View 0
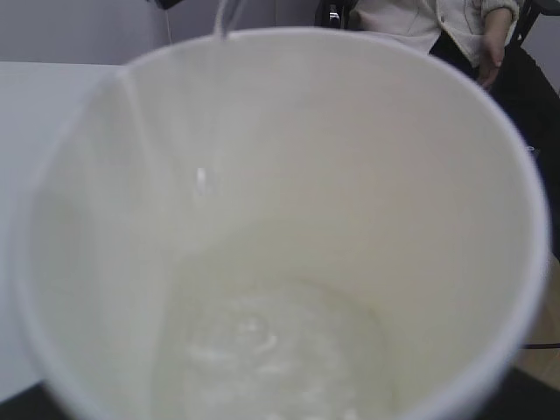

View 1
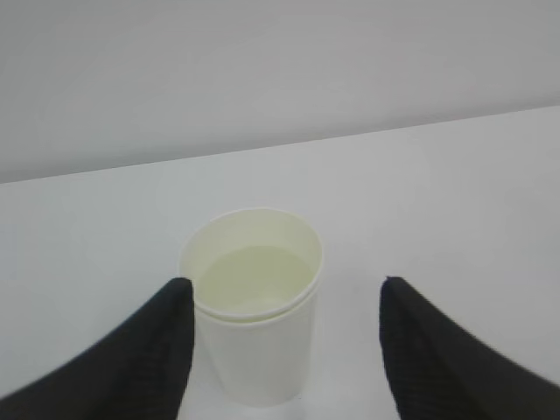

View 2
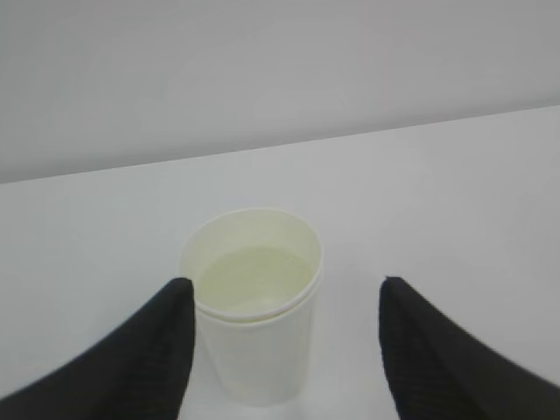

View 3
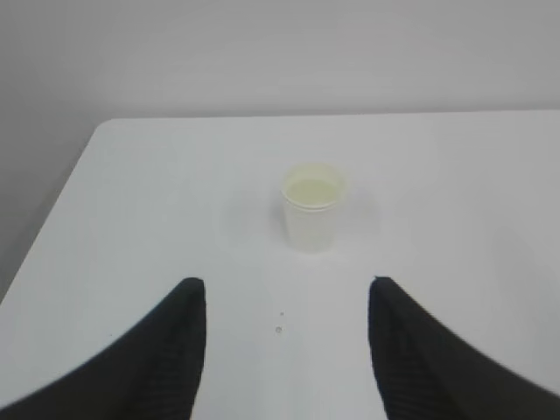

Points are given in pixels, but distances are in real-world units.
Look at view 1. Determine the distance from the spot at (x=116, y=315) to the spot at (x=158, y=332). 22.5 cm
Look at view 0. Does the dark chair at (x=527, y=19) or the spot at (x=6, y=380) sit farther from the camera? the dark chair at (x=527, y=19)
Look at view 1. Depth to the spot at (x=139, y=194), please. 41.1 cm
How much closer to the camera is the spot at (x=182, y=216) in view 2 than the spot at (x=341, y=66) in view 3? 28.1 cm
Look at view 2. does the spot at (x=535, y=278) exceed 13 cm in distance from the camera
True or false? true
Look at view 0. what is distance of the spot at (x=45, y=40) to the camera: 75.6 cm
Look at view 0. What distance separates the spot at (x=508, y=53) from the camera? 108.9 cm
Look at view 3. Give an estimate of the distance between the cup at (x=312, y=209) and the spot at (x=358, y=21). 32.6 cm
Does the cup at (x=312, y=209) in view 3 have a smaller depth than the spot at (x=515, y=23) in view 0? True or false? true
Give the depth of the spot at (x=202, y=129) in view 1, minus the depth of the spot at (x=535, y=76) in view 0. -60.4 cm
